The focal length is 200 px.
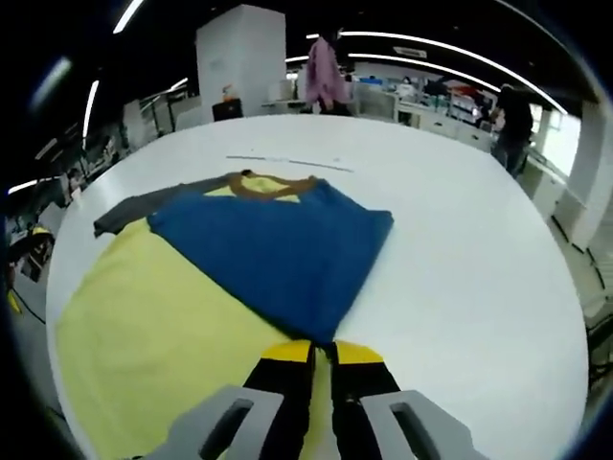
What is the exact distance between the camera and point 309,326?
0.12m

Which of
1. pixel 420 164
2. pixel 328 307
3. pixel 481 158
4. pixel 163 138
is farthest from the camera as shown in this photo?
pixel 163 138

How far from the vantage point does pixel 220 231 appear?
18.9cm

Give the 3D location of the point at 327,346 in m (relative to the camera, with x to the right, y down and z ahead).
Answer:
(0.005, 0.058, 0.109)

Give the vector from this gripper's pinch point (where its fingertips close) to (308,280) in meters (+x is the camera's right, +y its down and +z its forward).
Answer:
(-0.018, -0.031, 0.015)

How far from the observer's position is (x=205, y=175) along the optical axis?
320 millimetres

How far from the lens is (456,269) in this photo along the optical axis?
0.491 ft

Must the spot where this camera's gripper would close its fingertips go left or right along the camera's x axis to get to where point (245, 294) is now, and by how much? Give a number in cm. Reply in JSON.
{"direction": "left", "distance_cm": 6.4}

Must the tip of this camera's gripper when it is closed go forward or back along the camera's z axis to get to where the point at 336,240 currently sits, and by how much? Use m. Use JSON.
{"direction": "forward", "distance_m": 0.043}

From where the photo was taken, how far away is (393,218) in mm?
198

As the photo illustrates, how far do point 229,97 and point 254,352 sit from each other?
9.878 feet

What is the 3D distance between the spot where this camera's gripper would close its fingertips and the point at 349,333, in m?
0.01

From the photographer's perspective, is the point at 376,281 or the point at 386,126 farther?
the point at 386,126

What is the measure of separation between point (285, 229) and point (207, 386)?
0.473ft

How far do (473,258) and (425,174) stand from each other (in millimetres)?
189

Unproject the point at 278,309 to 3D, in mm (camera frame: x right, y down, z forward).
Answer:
(-27, 42, 129)

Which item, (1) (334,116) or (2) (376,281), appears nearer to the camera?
(2) (376,281)

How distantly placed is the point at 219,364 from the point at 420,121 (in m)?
2.25

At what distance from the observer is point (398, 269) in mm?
155

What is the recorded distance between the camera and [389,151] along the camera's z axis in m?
0.37

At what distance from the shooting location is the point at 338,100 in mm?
1345

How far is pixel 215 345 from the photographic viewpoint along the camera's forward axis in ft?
0.37

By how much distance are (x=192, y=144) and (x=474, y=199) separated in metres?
0.85

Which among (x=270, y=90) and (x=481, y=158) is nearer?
(x=481, y=158)

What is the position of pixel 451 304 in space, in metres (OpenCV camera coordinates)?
(0.102, 0.044, 0.127)

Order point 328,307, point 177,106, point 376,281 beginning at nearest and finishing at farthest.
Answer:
point 328,307, point 376,281, point 177,106

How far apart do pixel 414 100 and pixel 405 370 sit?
19.575ft
